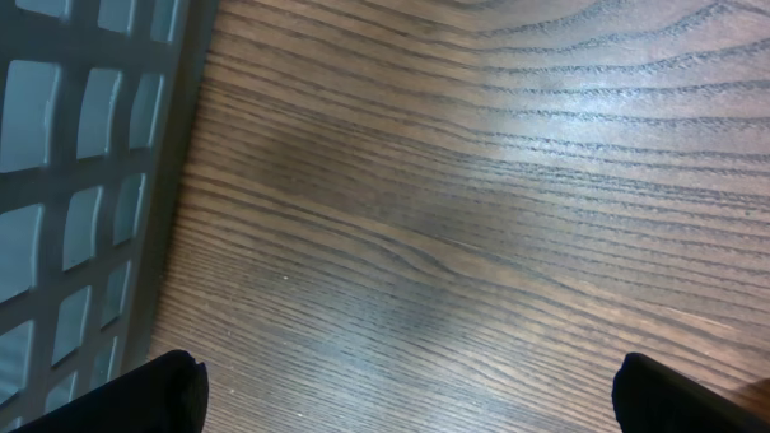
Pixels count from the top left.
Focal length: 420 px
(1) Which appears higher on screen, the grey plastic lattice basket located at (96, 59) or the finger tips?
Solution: The grey plastic lattice basket located at (96, 59).
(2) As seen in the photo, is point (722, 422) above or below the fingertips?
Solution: Below.
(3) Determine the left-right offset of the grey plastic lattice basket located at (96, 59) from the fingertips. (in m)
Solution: Left: 0.077 meters.
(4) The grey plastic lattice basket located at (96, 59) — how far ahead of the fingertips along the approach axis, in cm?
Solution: 4.5 centimeters.
